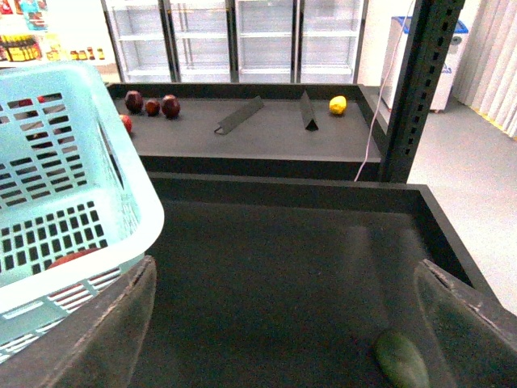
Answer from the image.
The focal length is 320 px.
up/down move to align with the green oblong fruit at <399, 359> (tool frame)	Down 0.334 metres.
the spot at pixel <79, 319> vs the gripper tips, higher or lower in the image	Lower.
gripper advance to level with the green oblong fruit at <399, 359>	0.188 metres.
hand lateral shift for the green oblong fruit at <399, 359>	Right 0.181 metres.
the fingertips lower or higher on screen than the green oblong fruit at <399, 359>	Higher.
